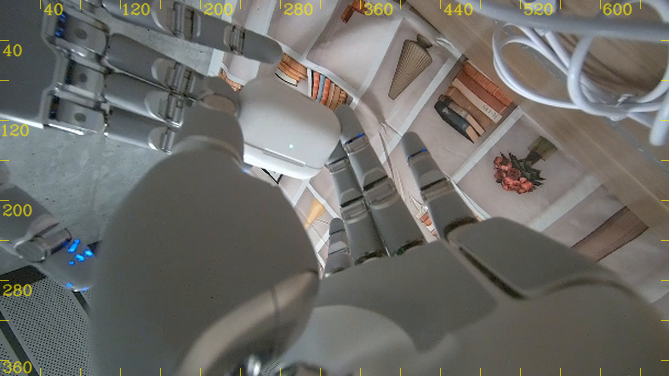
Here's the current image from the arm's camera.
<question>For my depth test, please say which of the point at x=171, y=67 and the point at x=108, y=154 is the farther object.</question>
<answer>the point at x=108, y=154</answer>
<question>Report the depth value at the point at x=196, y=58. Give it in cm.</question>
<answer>~93.2 cm</answer>
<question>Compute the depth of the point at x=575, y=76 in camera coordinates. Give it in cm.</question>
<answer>~13.0 cm</answer>
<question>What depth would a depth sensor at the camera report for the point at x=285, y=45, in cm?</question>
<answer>~73.6 cm</answer>
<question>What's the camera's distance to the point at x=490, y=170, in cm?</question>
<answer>~54.1 cm</answer>
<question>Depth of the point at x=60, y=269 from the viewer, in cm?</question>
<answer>~12.9 cm</answer>
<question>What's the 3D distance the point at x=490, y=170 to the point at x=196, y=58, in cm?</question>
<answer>~103.4 cm</answer>
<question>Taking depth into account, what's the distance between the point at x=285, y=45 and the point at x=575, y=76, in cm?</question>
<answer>~74.3 cm</answer>
